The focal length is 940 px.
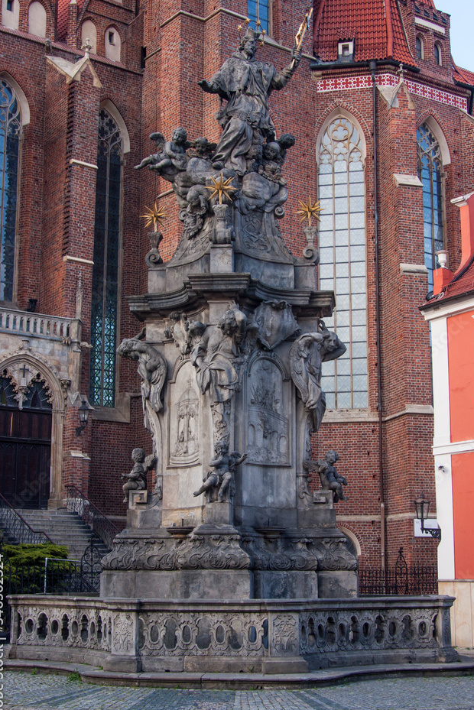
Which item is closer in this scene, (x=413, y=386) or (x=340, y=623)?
(x=340, y=623)

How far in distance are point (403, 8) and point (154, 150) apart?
32.0 ft

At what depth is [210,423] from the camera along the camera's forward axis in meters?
10.5

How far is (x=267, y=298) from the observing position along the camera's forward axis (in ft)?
36.5

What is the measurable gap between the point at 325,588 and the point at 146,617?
8.46ft

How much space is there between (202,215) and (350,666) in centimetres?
550

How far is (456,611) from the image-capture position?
18.3m

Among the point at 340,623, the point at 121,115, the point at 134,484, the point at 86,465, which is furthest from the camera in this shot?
the point at 121,115

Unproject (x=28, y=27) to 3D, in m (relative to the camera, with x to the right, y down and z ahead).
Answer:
(-6.85, -10.78, 30.94)

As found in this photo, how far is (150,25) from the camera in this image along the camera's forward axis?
32.2m

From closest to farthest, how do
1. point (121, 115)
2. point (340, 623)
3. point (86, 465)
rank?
point (340, 623) < point (86, 465) < point (121, 115)

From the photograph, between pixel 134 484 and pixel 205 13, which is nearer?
pixel 134 484

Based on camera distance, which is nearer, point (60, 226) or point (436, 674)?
point (436, 674)

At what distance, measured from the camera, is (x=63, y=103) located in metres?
29.4

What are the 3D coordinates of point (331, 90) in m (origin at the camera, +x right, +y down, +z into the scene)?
(3.04, -8.52, 30.34)

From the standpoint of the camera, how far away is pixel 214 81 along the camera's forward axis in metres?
12.1

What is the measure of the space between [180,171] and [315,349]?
2.83 metres

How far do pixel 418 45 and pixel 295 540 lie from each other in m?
25.1

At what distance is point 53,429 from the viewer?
2623cm

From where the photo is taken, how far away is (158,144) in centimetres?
1220

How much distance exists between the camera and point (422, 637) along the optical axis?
32.8 ft

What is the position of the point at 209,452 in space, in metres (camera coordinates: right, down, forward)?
(-0.30, 1.08, 10.48)

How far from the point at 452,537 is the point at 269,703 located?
12.6 m
